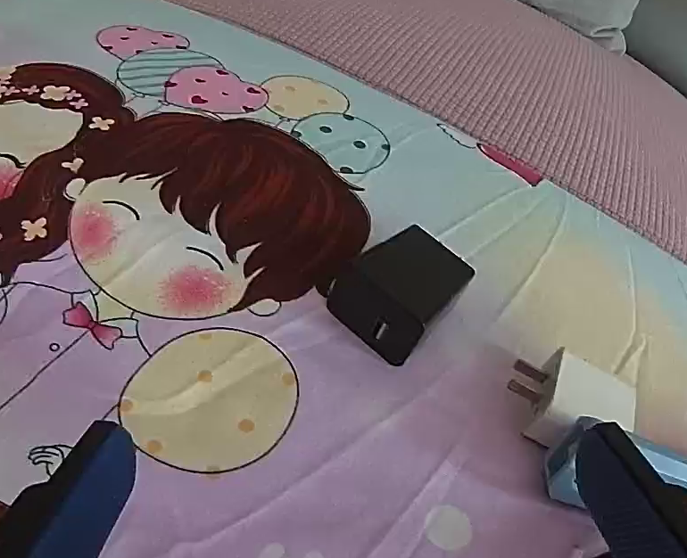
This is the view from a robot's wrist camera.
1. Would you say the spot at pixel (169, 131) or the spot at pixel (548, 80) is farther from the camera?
The spot at pixel (548, 80).
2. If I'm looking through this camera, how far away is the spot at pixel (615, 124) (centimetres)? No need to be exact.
Maybe 47 cm.
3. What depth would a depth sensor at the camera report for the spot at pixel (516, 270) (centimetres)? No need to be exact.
Its depth is about 28 cm.
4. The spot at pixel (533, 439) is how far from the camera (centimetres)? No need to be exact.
I'd estimate 21 cm.
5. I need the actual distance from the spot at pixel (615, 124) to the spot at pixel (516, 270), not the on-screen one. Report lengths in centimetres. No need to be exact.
My estimate is 30 cm.
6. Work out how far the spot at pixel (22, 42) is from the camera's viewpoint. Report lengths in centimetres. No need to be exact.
Looks like 30 cm.
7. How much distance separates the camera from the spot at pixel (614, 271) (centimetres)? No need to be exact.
That's 30 cm.
